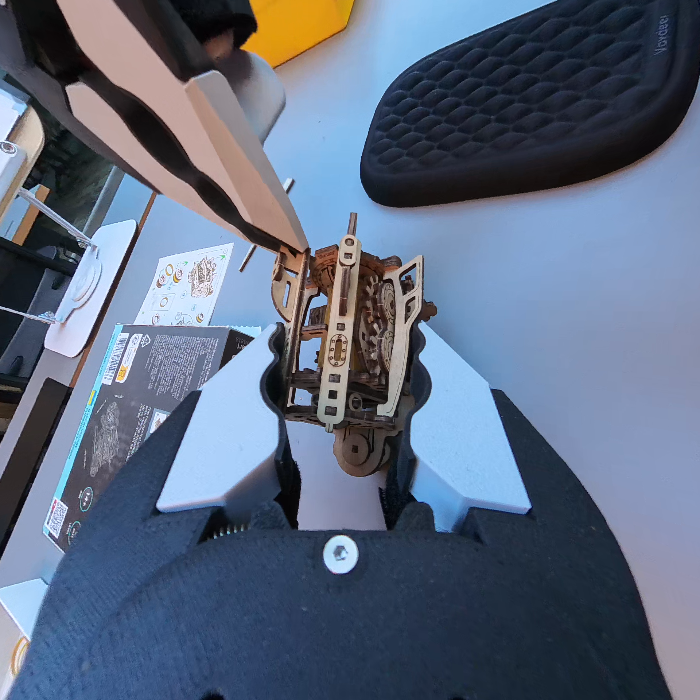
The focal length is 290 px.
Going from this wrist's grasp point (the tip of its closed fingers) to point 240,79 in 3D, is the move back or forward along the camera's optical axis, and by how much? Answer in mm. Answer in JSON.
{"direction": "back", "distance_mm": 38}

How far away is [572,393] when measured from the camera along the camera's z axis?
5.37 inches

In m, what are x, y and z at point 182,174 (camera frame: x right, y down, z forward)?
(-0.069, -0.072, 0.121)

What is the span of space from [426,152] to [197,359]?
21.5 centimetres

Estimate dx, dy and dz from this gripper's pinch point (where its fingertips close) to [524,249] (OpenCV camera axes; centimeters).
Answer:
(9.9, -4.2, 1.3)

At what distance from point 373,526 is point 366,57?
40.8 centimetres

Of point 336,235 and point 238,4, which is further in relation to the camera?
point 336,235

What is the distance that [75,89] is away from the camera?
0.109 m

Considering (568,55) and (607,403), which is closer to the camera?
(607,403)

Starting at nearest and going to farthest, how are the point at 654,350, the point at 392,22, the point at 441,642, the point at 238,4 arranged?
the point at 441,642 < the point at 238,4 < the point at 654,350 < the point at 392,22

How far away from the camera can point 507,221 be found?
0.175m

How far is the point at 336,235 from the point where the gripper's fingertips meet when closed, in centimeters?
11.8

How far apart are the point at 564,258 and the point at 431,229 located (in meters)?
0.080

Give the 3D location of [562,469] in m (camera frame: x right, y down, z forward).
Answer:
(0.049, 0.027, 0.068)

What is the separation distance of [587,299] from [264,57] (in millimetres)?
466

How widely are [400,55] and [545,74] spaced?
159 mm

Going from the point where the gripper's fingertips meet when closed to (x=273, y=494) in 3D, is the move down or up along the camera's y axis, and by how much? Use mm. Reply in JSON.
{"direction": "down", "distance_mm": 51}

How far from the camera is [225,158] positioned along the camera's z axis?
0.104 meters

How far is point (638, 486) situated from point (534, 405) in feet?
0.148

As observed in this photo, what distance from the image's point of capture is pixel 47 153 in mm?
3711

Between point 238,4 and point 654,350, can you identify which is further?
point 654,350

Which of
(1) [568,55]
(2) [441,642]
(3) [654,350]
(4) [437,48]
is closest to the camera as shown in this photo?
(2) [441,642]

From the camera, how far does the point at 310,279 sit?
139 mm

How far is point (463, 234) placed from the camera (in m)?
0.186

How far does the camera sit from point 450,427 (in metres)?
0.079

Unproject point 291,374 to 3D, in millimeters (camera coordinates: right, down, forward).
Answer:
(-24, 10, 123)

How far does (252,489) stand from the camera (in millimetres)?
67
